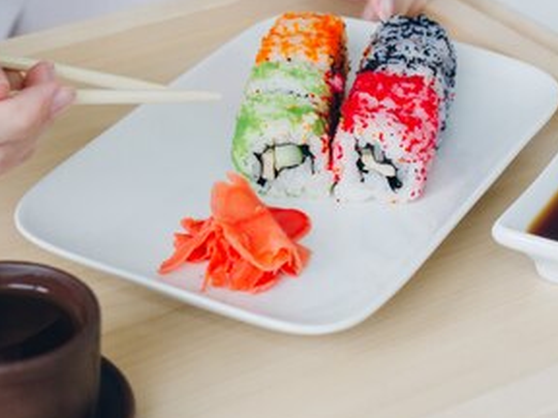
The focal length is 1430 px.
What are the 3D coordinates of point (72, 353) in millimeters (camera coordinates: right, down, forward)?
(-97, 68, 674)

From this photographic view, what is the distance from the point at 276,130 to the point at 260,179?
0.12 feet

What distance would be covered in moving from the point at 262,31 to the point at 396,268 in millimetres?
338

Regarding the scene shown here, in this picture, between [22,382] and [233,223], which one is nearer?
[22,382]

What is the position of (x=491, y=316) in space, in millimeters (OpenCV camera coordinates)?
(122, 62, 845)

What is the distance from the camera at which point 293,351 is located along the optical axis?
0.81 meters

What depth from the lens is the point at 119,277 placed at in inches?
33.9

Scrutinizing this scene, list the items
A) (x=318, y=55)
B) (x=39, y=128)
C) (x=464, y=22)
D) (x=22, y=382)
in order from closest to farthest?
(x=22, y=382), (x=39, y=128), (x=318, y=55), (x=464, y=22)

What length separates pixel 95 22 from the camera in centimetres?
118

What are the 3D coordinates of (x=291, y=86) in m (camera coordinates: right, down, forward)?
(0.01, -0.08, 0.97)

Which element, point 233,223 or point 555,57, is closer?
point 233,223

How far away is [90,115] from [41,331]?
0.37 m

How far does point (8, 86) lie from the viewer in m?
0.80

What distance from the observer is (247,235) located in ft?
2.81

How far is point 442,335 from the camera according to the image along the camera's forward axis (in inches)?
32.6

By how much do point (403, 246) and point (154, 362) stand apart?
182mm

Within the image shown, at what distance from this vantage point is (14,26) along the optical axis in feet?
5.11

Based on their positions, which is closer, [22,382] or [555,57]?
[22,382]

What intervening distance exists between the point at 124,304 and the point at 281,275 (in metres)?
0.10

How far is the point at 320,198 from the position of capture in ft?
3.11

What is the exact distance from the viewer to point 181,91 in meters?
0.95

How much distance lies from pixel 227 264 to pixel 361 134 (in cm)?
14

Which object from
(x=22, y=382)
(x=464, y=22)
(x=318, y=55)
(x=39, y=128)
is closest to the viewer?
(x=22, y=382)
